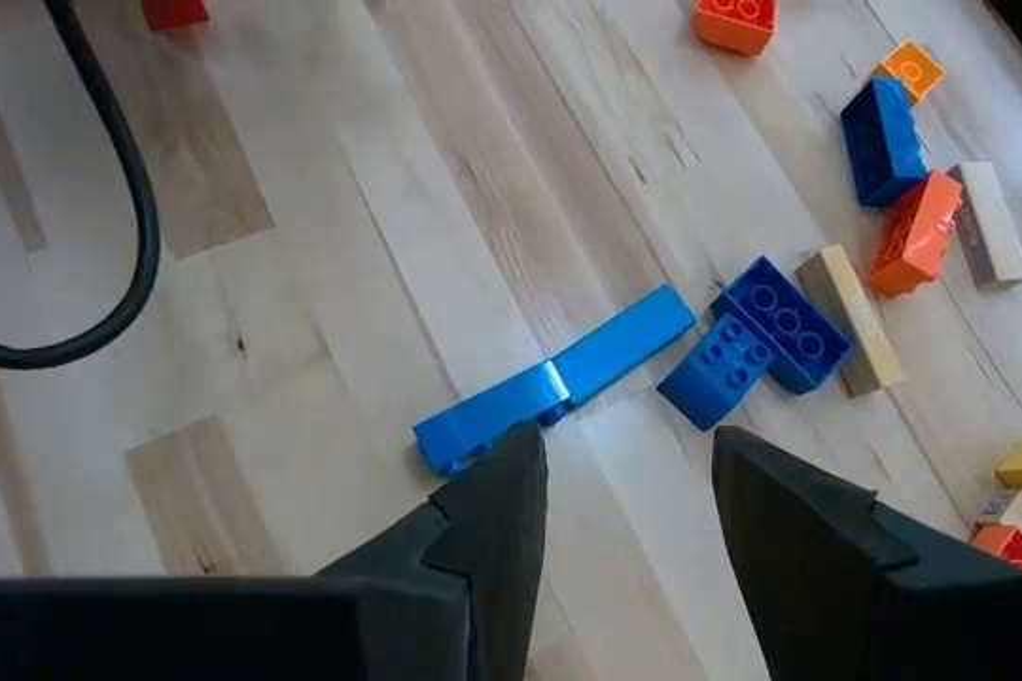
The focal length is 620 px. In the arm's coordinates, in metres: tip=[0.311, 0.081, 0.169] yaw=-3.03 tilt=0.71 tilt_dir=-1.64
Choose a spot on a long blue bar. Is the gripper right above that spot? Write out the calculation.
Long blue bar: pixel (553, 379)
Where the gripper would land: (540, 513)
Offset right in the image ≈ 0.002 m
Offset up in the image ≈ 0.057 m
Image right, in the arm's axes = (cos(yaw), sin(yaw)) = (cos(-3.03), sin(-3.03)) = (-0.994, -0.111)
Image up, in the arm's axes = (-sin(yaw), cos(yaw)) = (0.111, -0.994)
Move = offset right × image right + offset up × image up = 0.002 × (-0.994, -0.111) + 0.057 × (0.111, -0.994) = (0.004, -0.057) m
Target = tip + move = (0.311, 0.081) + (0.004, -0.057) = (0.315, 0.024) m
Distance to move = √(0.004² + (-0.057)²) = 0.057 m
Lined up (within 0.02 m)? 0.057 ≥ 0.02, so no
